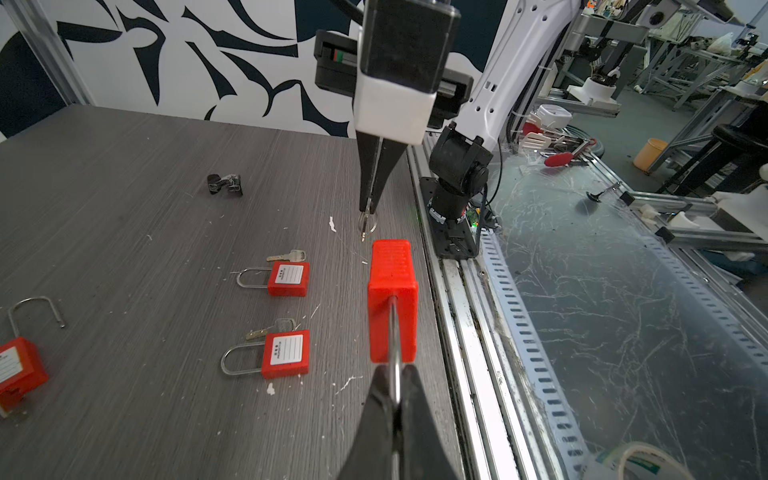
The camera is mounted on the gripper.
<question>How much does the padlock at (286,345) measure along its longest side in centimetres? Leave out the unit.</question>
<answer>9.5</answer>
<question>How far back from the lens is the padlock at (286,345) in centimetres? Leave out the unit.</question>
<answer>28.6</answer>
